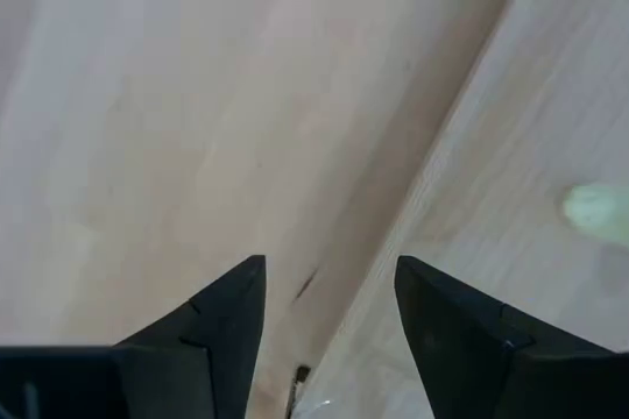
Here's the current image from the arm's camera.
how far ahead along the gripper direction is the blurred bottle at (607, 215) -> approx. 7.0 cm
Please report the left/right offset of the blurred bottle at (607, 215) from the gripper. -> right: 13.8 cm
